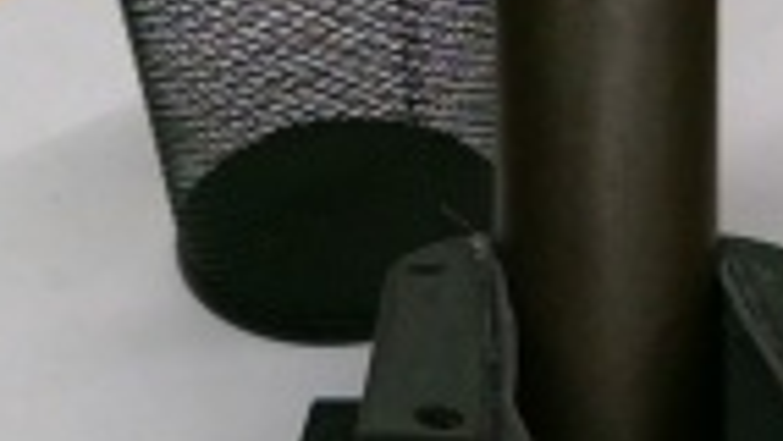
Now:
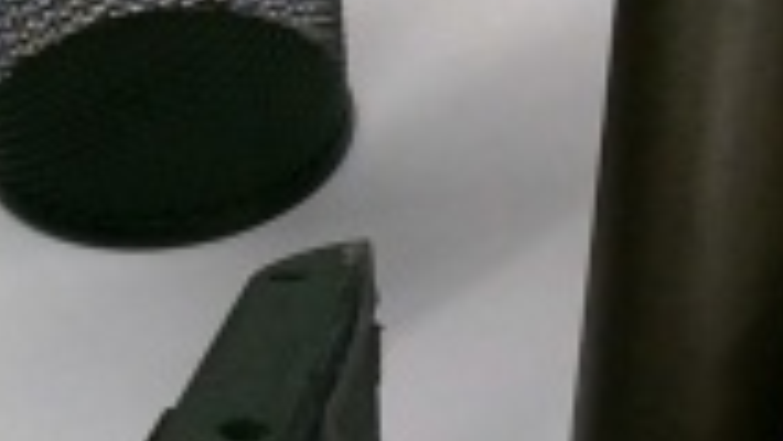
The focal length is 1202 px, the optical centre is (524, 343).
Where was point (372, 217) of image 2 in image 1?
hidden
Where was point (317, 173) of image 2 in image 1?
hidden
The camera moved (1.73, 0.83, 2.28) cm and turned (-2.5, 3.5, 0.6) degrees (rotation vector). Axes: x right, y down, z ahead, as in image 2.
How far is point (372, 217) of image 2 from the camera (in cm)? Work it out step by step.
In image 1: hidden, so can't triangulate
Depth by eye ~ 25.7 cm
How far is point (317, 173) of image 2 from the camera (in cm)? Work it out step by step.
In image 1: hidden, so can't triangulate
Depth by eye ~ 26.1 cm
